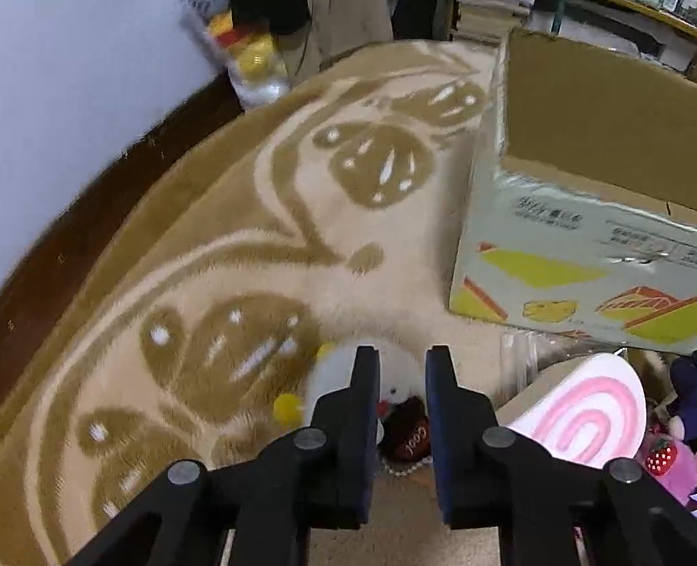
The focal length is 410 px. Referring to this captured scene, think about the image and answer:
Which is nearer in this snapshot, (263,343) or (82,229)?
(263,343)

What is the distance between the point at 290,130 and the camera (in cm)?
36.3

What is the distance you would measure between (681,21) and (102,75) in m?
1.379

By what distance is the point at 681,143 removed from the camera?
0.687 feet

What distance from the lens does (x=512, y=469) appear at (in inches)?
2.67

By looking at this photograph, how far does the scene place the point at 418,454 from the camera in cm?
16.6

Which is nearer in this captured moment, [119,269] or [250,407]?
[250,407]

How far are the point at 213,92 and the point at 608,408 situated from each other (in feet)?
4.014

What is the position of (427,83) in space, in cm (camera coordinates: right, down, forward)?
(7.8, -20.7, 38.6)

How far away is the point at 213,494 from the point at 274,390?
147 millimetres

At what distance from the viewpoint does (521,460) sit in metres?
0.070

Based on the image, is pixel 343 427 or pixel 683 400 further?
pixel 683 400

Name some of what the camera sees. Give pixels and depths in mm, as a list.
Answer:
- white plush toy (334, 372): 175 mm

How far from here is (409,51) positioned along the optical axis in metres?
0.451

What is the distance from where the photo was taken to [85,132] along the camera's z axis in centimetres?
79.0

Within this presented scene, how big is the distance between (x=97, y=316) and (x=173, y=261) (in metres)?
0.073

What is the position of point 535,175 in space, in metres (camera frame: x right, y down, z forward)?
(0.135, -0.078, 0.271)

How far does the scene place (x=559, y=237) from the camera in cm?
14.4
